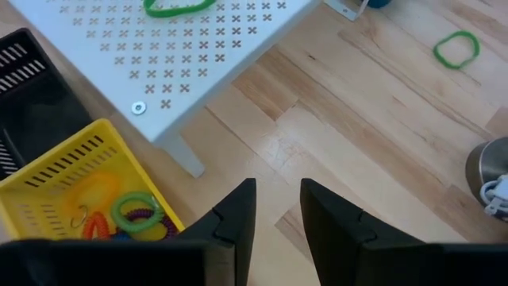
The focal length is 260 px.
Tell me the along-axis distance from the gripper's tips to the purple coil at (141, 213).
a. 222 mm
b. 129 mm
b.
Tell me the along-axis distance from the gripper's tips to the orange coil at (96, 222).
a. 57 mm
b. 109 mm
b.
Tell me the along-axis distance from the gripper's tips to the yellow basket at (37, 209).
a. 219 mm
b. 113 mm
b.
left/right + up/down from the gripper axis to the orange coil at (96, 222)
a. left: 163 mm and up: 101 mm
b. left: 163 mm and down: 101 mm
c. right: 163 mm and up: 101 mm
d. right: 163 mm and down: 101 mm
b.
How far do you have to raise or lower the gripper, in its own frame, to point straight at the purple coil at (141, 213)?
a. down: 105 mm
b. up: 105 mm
a.
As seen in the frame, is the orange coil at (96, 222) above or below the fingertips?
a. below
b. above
a.
